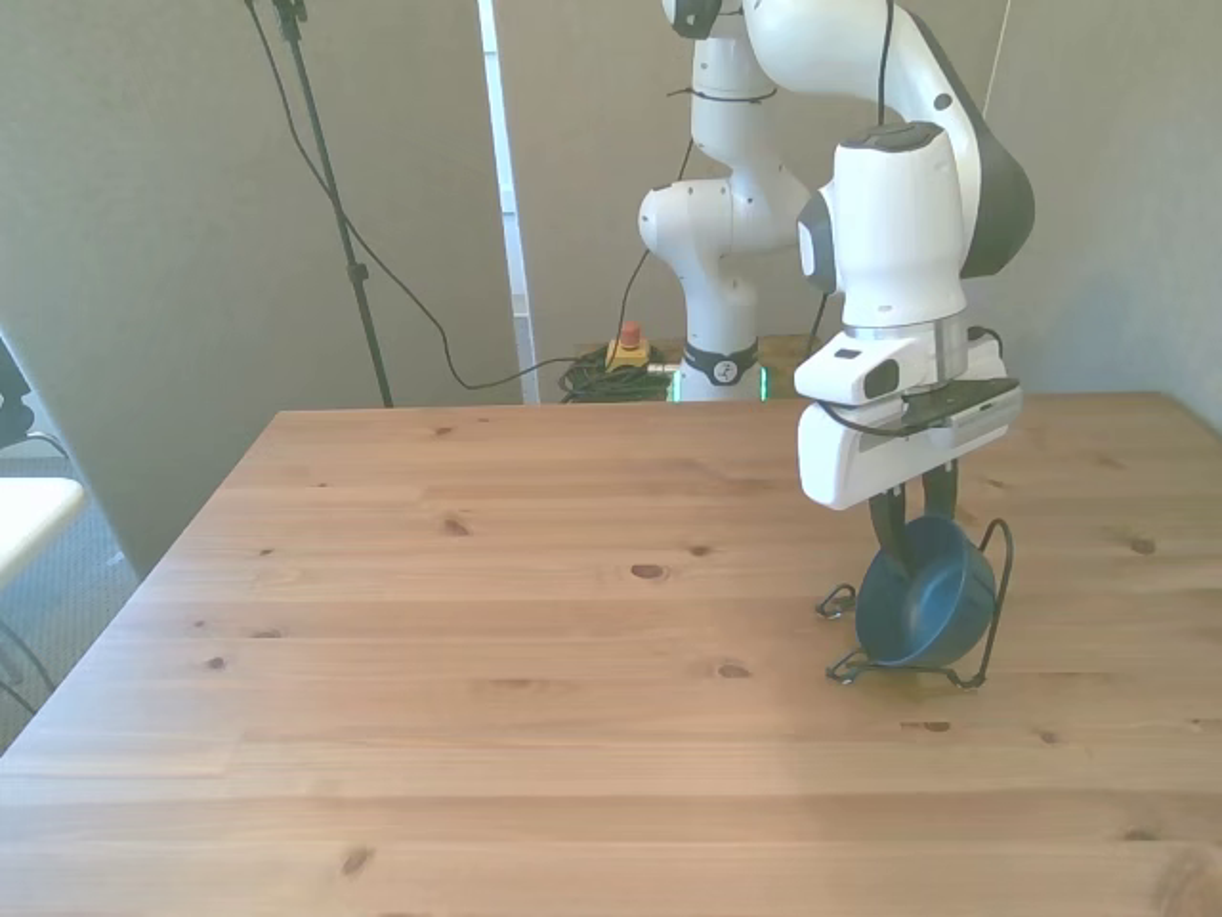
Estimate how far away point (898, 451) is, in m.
0.567
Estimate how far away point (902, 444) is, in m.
0.568
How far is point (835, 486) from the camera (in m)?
0.543
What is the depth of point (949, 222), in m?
0.506
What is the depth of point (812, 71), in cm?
67.9
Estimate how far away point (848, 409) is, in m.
0.528
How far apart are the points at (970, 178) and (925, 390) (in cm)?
17.3
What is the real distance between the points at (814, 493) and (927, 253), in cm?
18.4
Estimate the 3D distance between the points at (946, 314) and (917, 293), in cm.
3.1
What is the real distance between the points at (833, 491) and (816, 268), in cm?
17.9
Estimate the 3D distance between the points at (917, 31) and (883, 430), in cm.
35.8
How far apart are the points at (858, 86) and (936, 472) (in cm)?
35.9
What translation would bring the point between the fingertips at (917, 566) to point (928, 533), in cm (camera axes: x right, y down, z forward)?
1.1, -2.7, 0.3
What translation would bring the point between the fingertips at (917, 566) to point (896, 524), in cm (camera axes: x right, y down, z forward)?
-3.3, -3.9, -3.9
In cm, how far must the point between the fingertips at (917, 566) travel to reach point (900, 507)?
7.3
